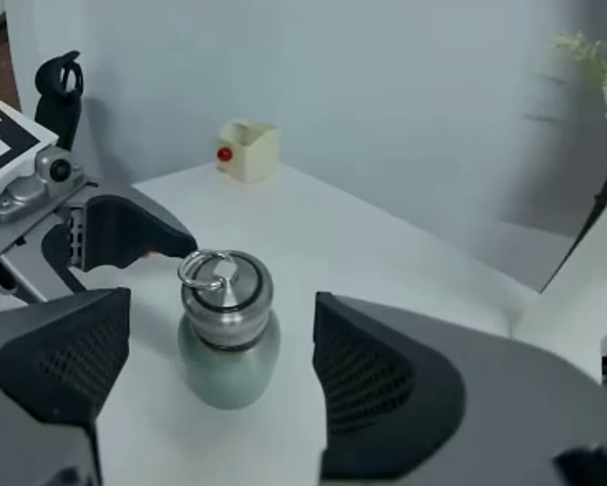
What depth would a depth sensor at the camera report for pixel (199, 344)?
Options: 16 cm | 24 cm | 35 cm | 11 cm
16 cm

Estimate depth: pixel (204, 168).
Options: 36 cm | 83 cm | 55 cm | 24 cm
55 cm

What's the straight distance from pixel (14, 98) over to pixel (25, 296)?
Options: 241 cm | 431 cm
241 cm

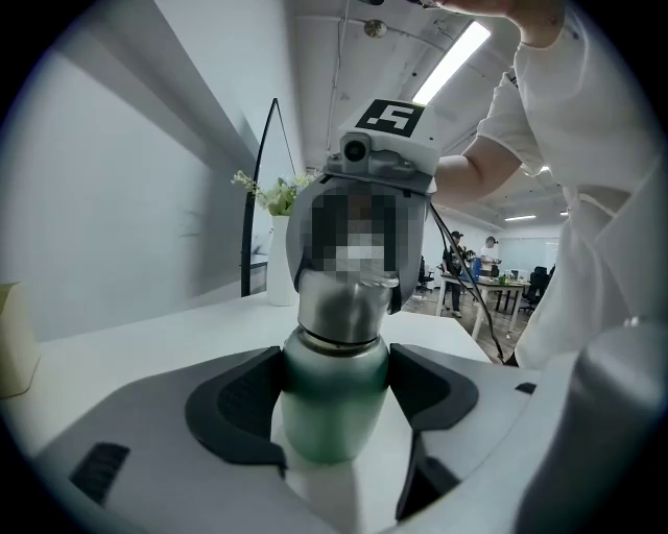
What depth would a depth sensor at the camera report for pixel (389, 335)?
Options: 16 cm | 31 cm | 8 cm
31 cm

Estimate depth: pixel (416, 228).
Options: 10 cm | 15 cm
10 cm

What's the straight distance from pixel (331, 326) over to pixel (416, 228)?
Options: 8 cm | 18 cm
8 cm

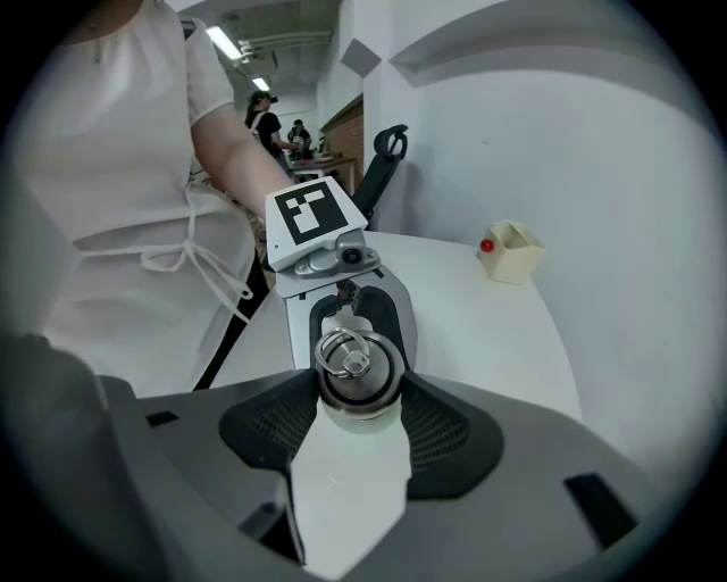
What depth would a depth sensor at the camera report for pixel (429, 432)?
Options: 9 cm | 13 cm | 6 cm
6 cm

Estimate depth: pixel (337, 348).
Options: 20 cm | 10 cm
10 cm

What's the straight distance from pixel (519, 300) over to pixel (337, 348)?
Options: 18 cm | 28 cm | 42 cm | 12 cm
42 cm

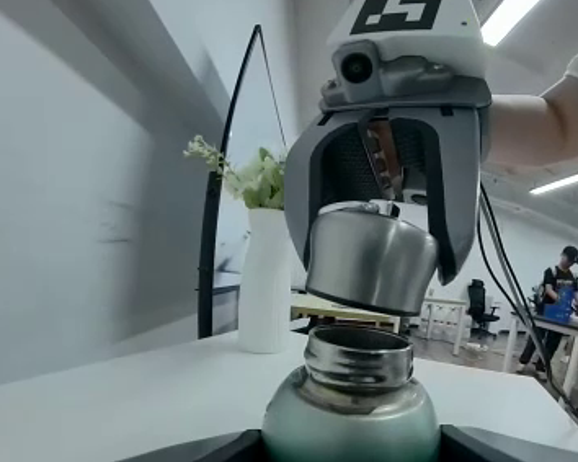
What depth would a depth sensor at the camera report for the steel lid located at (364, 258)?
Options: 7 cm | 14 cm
7 cm

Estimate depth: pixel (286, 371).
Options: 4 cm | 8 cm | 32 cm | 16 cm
32 cm

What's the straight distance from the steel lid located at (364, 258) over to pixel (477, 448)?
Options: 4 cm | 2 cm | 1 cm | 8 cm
8 cm

